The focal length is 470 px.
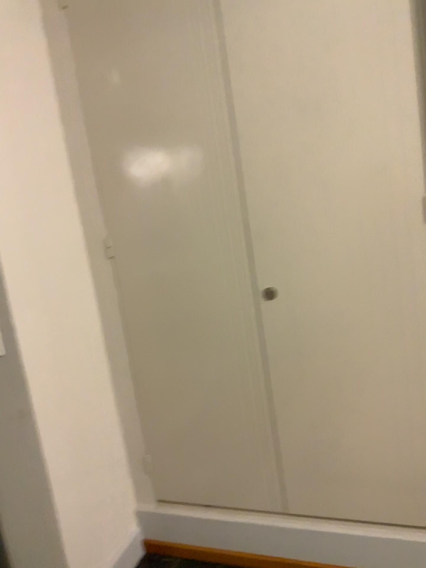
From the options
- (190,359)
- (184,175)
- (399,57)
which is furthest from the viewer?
(190,359)

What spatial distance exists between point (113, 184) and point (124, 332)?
2.02ft

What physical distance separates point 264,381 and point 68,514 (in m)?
0.85

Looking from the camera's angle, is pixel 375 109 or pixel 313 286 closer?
pixel 375 109

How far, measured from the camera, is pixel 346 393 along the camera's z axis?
5.53 feet

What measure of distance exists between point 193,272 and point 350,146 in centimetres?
72

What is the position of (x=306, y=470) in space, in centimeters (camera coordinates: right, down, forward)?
(36, 74, 181)

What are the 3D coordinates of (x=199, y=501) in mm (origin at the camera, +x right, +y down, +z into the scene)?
(-53, 964, 2029)

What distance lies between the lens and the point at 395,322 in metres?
1.57

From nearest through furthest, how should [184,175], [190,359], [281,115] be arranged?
[281,115] → [184,175] → [190,359]

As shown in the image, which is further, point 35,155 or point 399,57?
point 35,155

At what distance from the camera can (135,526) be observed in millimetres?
2070

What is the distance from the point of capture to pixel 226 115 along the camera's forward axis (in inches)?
64.6

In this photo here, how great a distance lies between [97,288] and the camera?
76.2 inches

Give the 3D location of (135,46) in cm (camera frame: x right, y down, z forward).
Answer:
(-28, -84, 172)

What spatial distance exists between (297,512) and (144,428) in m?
0.72

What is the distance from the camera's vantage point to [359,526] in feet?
5.82

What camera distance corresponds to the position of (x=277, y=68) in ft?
5.08

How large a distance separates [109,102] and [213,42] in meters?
0.46

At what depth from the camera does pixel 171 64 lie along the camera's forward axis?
1.68 meters

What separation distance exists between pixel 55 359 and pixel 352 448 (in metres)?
1.12

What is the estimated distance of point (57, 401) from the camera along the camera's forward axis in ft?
5.45

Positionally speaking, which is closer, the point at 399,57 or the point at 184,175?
the point at 399,57
